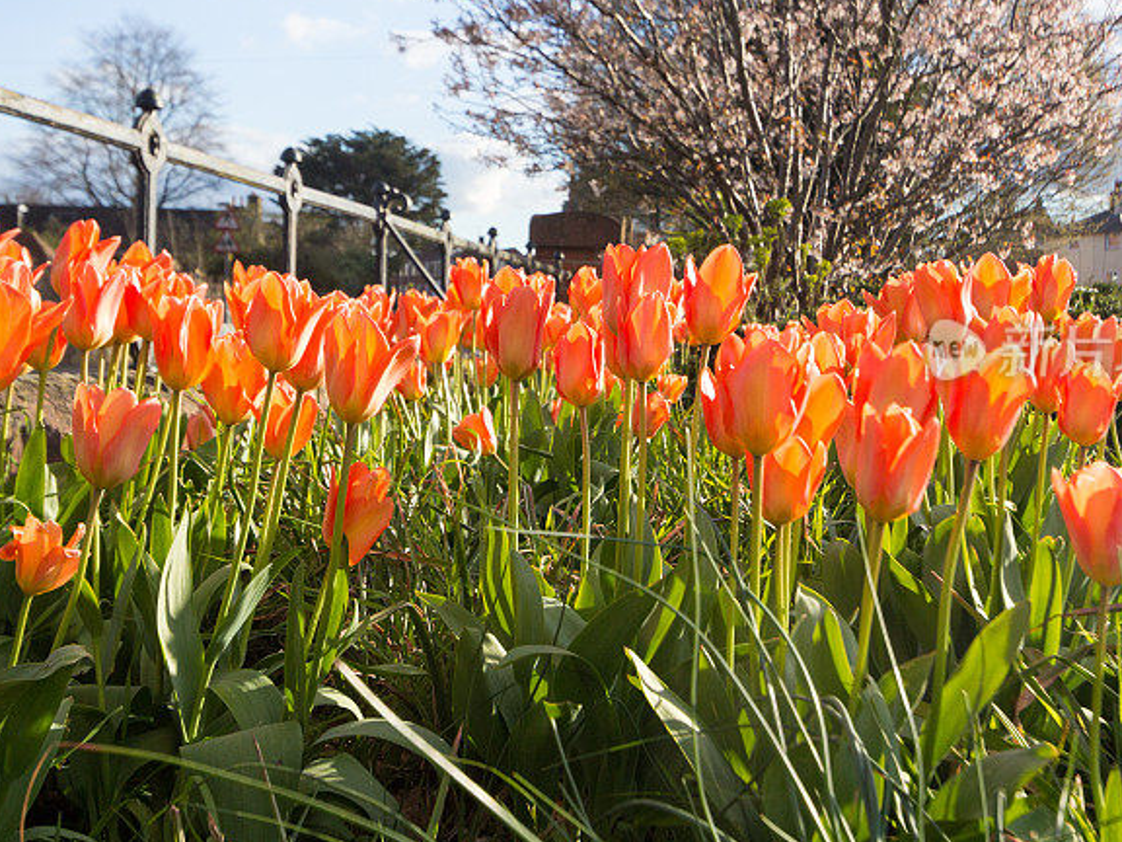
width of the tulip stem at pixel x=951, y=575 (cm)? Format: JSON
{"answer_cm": 0.7}
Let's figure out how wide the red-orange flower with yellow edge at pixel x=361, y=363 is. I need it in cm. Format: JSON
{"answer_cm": 4.9}
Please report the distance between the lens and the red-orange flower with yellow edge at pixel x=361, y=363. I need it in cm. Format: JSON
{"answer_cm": 70.3}
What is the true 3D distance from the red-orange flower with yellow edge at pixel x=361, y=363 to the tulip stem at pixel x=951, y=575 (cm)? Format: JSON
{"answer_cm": 32.5}
